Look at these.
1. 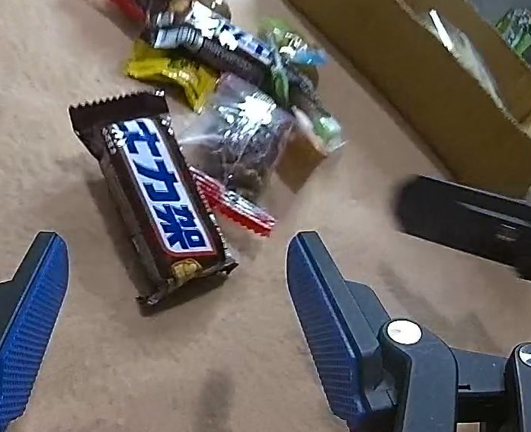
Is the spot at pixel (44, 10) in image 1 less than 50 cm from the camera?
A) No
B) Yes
B
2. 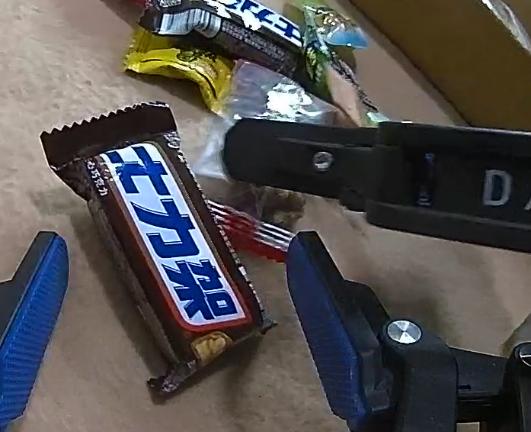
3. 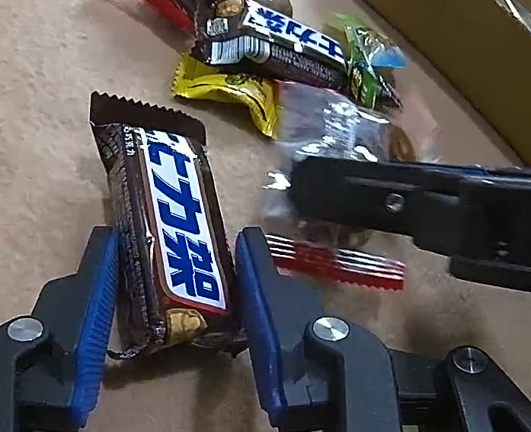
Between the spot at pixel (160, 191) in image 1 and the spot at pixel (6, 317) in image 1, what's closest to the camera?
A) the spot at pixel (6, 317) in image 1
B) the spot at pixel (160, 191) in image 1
A
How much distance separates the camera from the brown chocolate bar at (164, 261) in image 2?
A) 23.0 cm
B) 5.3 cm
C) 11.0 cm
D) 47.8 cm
C
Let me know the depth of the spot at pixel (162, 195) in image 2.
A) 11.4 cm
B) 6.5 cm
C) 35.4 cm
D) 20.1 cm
A
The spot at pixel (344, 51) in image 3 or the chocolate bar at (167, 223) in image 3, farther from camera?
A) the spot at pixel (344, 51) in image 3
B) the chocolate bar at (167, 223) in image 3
A
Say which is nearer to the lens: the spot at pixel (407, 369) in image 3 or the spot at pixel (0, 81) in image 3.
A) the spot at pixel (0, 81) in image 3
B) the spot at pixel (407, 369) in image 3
B
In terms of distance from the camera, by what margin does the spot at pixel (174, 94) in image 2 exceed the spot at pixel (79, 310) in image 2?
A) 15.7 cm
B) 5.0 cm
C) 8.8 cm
B
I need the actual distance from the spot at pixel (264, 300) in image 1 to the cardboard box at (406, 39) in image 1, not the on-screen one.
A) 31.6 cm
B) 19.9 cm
B
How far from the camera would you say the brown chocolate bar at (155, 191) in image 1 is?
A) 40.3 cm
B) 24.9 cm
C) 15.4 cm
C
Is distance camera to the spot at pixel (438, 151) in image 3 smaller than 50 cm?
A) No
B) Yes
B
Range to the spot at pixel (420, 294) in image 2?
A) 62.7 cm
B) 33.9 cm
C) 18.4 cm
C
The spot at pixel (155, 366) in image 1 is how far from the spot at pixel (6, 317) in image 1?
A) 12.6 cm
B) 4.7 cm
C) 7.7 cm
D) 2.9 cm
C
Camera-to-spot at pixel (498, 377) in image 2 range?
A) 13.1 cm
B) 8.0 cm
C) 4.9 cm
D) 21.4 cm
B
